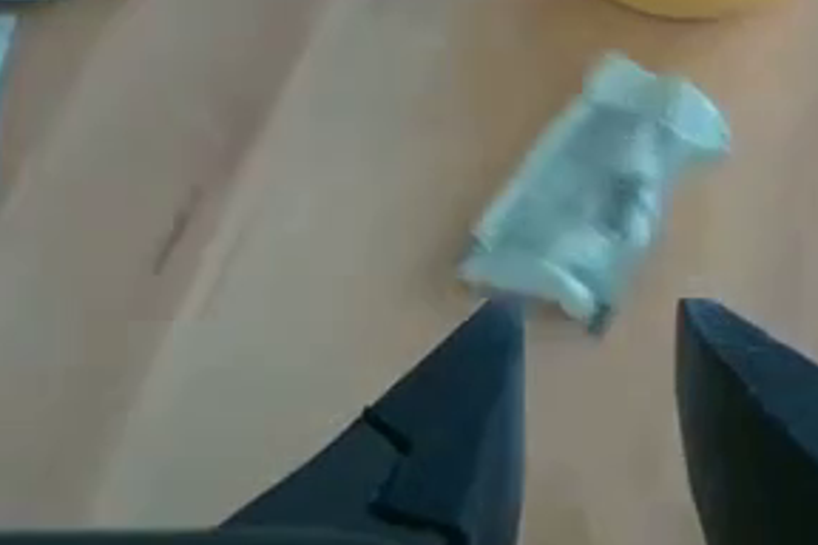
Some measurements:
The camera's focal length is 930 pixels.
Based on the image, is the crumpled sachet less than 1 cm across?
No
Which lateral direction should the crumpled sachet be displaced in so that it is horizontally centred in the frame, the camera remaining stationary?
left
